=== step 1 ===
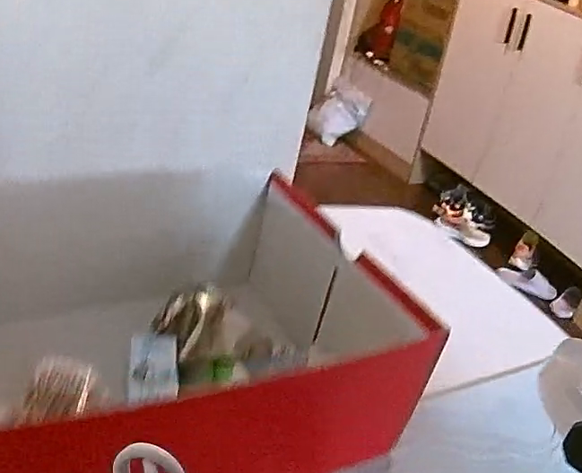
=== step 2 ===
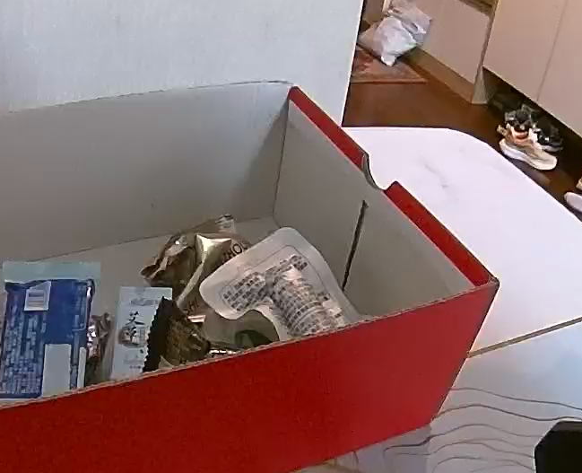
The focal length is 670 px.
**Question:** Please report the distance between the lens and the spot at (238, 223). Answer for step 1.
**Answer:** 534 mm

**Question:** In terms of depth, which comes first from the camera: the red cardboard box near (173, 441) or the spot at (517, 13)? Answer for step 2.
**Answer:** the red cardboard box near (173, 441)

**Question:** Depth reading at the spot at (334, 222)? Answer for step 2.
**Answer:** 422 mm

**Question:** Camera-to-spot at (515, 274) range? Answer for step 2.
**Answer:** 507 mm

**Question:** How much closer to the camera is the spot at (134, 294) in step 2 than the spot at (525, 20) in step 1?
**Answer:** 1978 mm

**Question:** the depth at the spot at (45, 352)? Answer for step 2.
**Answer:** 291 mm

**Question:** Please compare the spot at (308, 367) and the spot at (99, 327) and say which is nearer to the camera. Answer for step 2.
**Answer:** the spot at (308, 367)

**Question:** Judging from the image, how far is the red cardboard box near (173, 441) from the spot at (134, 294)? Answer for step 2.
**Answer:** 125 mm

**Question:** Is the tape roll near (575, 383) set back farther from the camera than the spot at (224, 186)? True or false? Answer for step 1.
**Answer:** false

